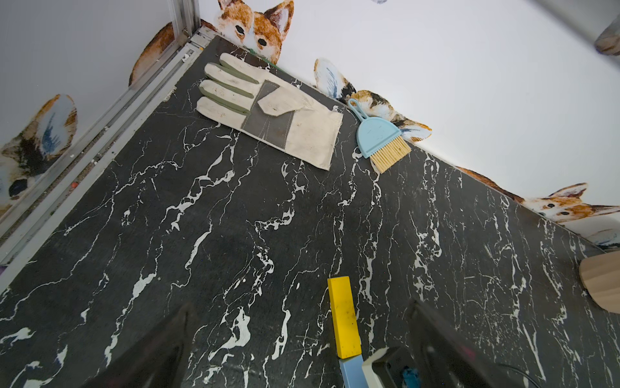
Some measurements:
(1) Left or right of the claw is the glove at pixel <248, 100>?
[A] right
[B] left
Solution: [B]
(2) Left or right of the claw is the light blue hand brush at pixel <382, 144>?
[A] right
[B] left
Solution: [A]
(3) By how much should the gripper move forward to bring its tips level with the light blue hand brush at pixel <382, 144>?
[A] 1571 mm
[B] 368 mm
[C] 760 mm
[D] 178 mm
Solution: [B]
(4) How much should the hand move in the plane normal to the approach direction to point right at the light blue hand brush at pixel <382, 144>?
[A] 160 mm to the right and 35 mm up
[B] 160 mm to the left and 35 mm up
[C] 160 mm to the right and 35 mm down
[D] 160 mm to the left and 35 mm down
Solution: [C]
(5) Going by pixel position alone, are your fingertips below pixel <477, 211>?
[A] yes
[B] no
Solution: [A]
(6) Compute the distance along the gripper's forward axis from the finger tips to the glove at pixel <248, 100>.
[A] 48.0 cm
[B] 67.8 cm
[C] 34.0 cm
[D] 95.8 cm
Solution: [C]
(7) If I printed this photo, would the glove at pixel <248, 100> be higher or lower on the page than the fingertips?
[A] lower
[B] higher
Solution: [B]
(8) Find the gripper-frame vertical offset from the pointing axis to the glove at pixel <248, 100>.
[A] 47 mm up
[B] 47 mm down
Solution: [A]
